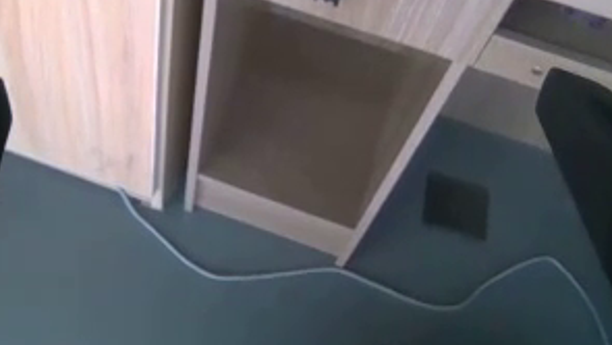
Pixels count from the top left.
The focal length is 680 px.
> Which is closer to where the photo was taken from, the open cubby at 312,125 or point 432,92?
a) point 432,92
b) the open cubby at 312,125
a
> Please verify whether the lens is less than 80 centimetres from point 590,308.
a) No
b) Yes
a
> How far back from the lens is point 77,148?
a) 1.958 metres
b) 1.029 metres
b
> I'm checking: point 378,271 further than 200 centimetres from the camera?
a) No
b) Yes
a
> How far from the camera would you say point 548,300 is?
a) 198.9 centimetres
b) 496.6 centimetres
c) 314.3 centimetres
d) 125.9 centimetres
d
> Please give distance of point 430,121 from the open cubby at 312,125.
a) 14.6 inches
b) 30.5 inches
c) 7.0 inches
a
